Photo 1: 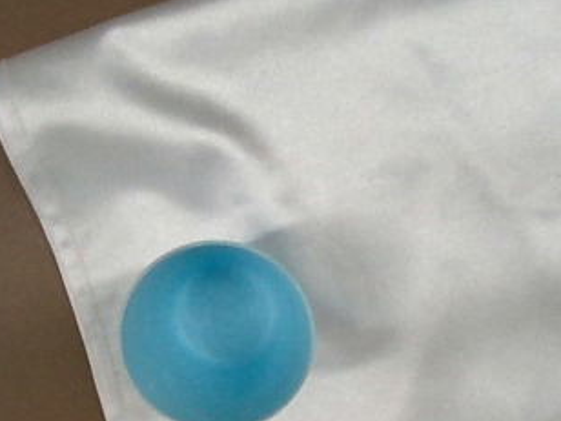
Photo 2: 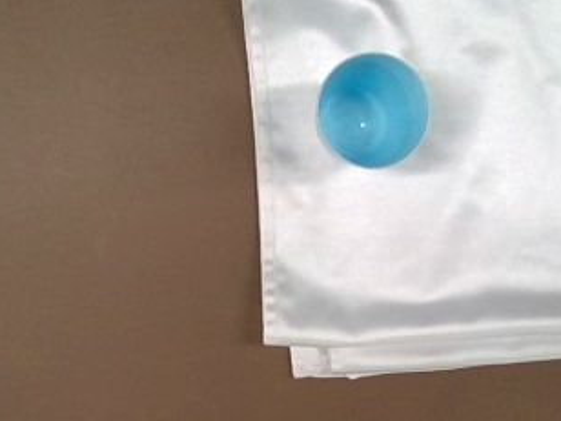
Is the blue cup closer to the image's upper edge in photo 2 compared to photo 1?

yes

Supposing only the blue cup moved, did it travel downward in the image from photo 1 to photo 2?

no

